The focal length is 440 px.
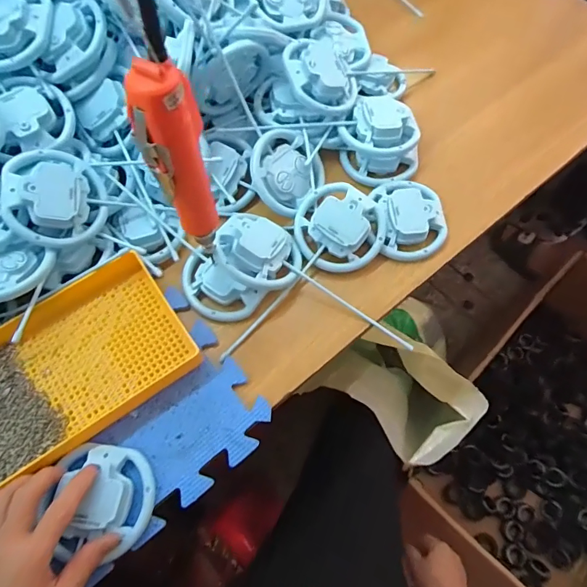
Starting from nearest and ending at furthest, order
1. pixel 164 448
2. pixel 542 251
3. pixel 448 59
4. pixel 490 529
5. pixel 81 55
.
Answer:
pixel 164 448 → pixel 81 55 → pixel 448 59 → pixel 490 529 → pixel 542 251

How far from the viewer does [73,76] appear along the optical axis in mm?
505

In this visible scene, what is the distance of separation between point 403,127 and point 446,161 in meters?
0.087

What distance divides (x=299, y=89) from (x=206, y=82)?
10.9cm

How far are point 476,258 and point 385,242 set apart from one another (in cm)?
104.8

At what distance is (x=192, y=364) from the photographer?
1.480 feet

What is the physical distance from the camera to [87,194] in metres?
0.477

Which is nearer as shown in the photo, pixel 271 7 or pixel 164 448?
pixel 164 448

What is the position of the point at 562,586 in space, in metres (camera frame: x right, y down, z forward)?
(0.642, 0.699, 1.050)

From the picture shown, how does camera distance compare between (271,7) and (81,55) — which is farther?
(271,7)

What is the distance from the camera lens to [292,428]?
948 millimetres

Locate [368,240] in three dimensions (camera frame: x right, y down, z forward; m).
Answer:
(0.088, -0.062, 0.514)

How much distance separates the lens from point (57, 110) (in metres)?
0.509

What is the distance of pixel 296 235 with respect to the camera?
51.6 centimetres

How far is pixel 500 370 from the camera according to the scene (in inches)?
47.95

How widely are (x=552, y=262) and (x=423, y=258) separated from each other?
39.18 inches

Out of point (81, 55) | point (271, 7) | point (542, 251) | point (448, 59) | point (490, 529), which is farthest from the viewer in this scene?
point (542, 251)

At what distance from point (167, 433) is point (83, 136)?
14.27 inches

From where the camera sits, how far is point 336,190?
1.692ft

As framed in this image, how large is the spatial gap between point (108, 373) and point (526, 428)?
44.33 inches

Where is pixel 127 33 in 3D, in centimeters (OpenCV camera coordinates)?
(-19.2, -30.1, 50.9)

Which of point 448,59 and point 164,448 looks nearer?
point 164,448

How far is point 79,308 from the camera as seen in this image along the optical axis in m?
0.485
